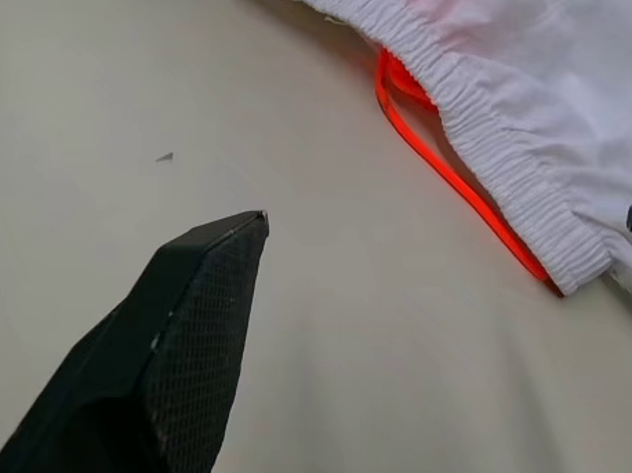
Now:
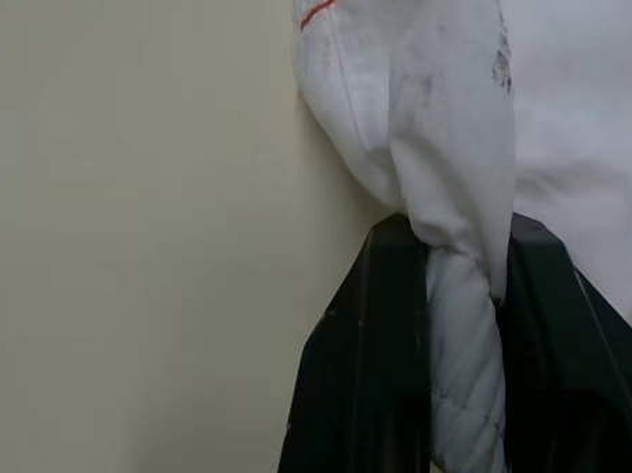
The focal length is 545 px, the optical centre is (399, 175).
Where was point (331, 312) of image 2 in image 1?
on the gripper
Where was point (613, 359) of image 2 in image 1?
on the gripper
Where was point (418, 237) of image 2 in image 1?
on the gripper
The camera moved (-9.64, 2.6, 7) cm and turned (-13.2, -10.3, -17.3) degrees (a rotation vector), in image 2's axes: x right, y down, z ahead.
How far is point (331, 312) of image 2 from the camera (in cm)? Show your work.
Same point in image 1: it moves with the camera, so can't triangulate
Depth by eye ≈ 6.3 cm
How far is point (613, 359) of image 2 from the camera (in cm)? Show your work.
Same point in image 1: it moves with the camera, so can't triangulate
Depth by eye ≈ 5.9 cm
